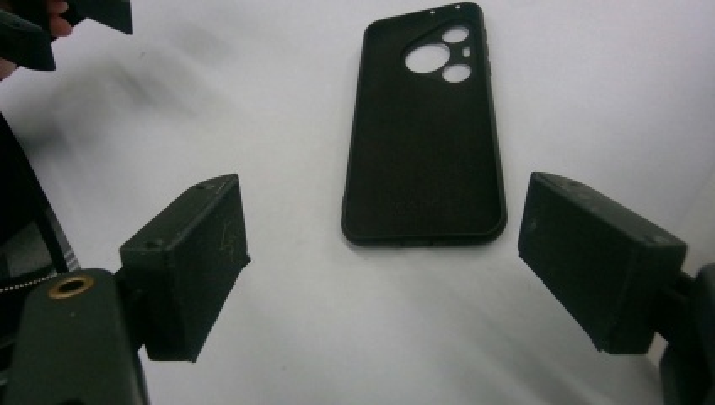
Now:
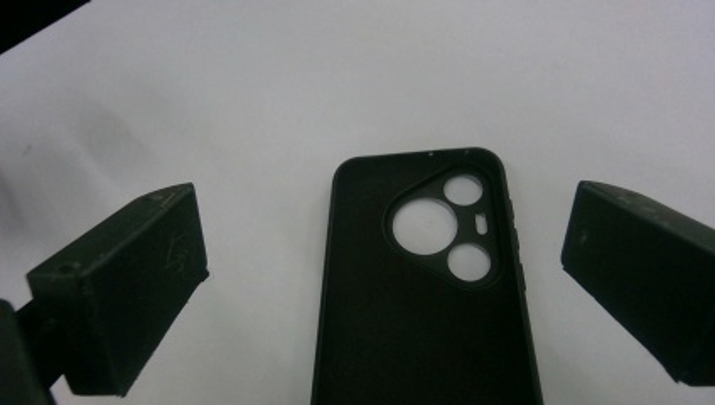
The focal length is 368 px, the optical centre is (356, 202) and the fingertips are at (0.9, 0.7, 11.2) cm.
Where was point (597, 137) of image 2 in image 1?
out of view
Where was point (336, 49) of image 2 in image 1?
out of view
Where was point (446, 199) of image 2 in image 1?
[443, 41]
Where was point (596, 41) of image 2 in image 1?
out of view
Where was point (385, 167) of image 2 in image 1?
[400, 25]
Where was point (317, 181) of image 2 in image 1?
[352, 43]
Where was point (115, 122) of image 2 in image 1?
[203, 32]
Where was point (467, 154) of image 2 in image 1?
[459, 9]
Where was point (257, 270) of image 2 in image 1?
[312, 97]
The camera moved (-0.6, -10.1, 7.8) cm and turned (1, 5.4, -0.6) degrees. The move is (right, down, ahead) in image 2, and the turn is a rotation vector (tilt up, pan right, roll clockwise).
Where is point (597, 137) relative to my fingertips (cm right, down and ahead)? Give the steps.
Match in image 1: out of view, so can't triangulate
Depth ≈ 17.5 cm
Right of the camera = (x - centre x) * depth / focal length = (597 - 356) * 17.5 / 368 = 11.5 cm
Down from the camera = (y - centre y) * depth / focal length = (137 - 202) * 17.5 / 368 = -3.1 cm
Offset = (right, down, depth) - fingertips = (11.5, -3.1, 17.5) - (0.9, 0.7, 11.2) = (10.6, -3.8, 6.3) cm
Would closing now pinch that exact spot? no
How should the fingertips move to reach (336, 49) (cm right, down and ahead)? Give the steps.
Match in image 1: out of view, so can't triangulate
Depth ≈ 24.8 cm
Right of the camera = (x - centre x) * depth / focal length = (336 - 356) * 24.8 / 368 = -1.3 cm
Down from the camera = (y - centre y) * depth / focal length = (49 - 202) * 24.8 / 368 = -10.3 cm
Offset = (right, down, depth) - fingertips = (-1.3, -10.3, 24.8) - (0.9, 0.7, 11.2) = (-2.2, -11.0, 13.6) cm
Would closing now pinch that exact spot? no
